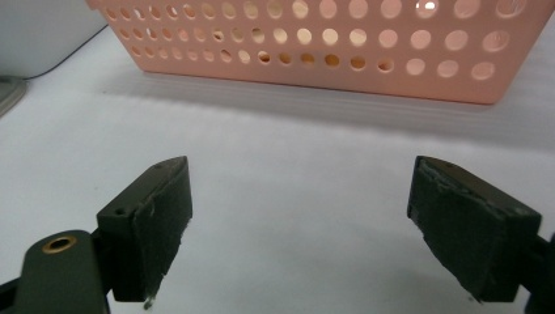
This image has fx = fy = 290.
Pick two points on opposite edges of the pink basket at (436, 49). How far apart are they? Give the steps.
Physical span ≈ 26.0 cm
Opposite edges: (128, 51), (528, 51)
Apparent span = 528 − 128 = 400 px
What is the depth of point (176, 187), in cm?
8.5
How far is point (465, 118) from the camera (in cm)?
14.9
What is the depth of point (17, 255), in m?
0.14
